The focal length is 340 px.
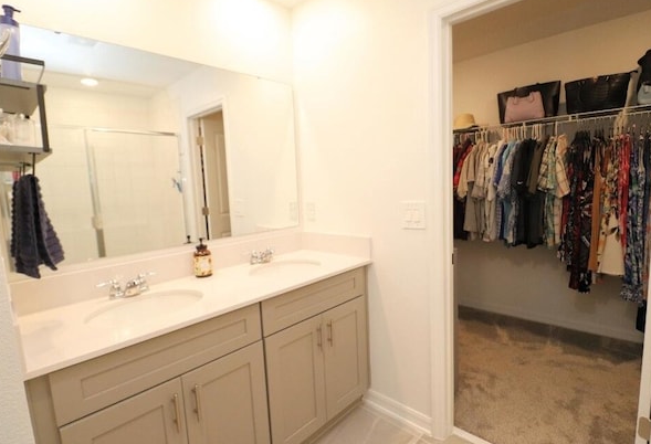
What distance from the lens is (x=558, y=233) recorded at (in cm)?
232

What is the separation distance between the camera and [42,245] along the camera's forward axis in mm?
1218

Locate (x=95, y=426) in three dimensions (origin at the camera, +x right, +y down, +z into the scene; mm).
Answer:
(-659, 589, 977)

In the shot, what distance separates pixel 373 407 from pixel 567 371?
4.33 ft

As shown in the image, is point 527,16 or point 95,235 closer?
point 95,235

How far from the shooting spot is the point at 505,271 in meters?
3.01

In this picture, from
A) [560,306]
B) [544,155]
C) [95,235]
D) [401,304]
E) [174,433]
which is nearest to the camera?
[174,433]

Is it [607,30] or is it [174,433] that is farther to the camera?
[607,30]

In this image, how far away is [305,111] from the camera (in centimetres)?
208

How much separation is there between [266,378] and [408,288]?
81cm

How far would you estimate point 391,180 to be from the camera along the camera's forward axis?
1729 mm

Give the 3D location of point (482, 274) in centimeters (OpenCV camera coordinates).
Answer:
(147, 49, 316)

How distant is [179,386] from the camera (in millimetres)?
1136

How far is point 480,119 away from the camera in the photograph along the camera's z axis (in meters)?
3.01

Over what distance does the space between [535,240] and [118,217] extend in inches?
101

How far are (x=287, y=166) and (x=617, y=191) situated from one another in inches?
79.3

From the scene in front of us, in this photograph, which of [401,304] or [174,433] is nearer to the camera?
[174,433]

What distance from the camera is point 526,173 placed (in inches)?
93.6

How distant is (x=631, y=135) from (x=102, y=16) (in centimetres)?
288

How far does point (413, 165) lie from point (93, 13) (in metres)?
1.49

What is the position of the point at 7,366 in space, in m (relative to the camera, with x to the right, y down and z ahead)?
(-0.48, 0.22, 0.51)

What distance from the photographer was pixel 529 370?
2.21 metres

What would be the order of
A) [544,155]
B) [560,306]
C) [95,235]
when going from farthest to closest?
1. [560,306]
2. [544,155]
3. [95,235]
